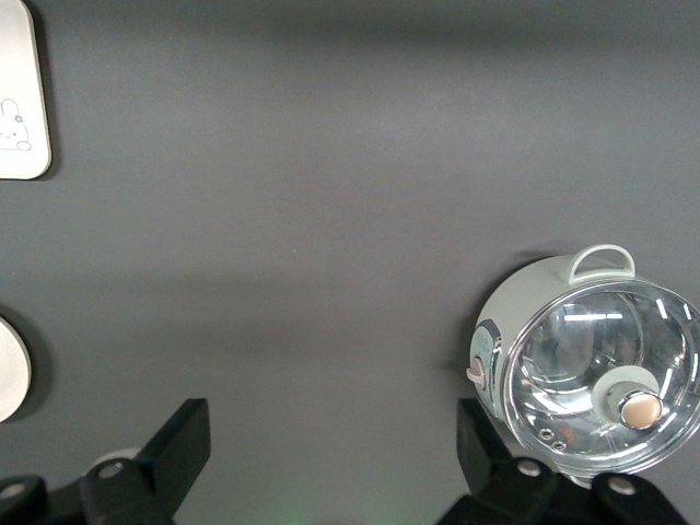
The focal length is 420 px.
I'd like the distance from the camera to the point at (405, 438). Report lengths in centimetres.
63.3 centimetres.

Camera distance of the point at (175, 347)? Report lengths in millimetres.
604 millimetres.

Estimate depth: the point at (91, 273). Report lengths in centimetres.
58.1 centimetres.

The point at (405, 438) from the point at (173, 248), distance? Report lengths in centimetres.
43.2 centimetres.

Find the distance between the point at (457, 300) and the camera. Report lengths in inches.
23.0 inches.

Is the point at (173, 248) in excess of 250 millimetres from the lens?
Yes.

